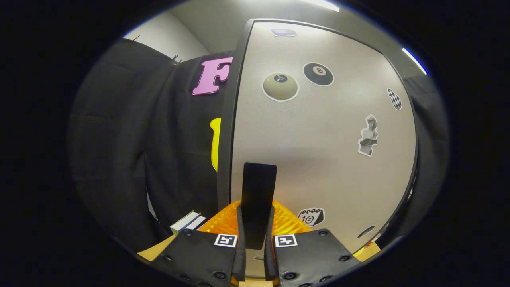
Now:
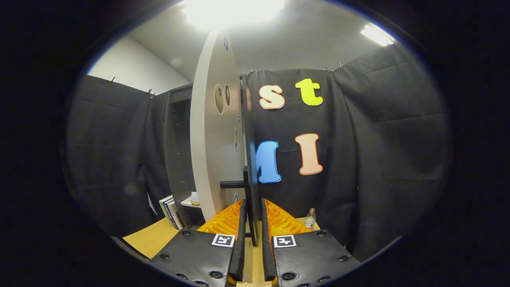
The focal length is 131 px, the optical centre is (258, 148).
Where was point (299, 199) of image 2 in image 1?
hidden
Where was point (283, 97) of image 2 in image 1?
hidden
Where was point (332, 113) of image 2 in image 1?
hidden
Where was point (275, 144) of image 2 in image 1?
hidden
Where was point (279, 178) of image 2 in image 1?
hidden
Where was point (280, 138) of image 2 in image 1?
hidden
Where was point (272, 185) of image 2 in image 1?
hidden
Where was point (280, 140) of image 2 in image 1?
hidden
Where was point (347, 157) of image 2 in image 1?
hidden
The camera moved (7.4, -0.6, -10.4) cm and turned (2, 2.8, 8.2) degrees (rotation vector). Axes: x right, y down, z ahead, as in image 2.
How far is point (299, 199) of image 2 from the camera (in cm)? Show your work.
Match in image 1: hidden, so can't triangulate
Estimated depth ~ 83.3 cm
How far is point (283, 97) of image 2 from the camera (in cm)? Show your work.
Match in image 1: hidden, so can't triangulate
Estimated depth ~ 88.0 cm
